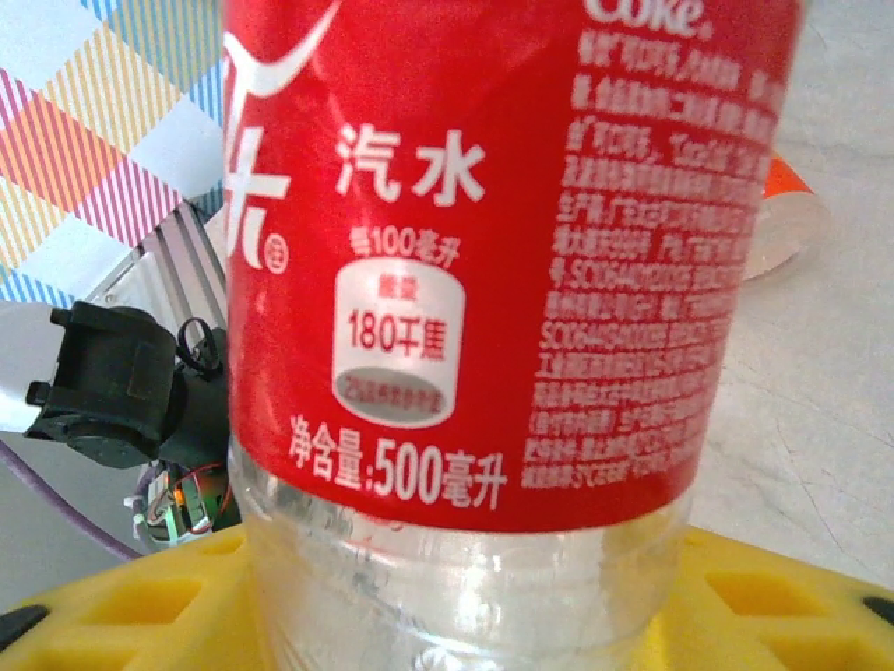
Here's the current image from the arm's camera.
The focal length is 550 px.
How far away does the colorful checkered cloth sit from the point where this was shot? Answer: I'd say 52.7 cm.
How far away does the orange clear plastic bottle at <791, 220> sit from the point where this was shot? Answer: That's 24.8 cm.
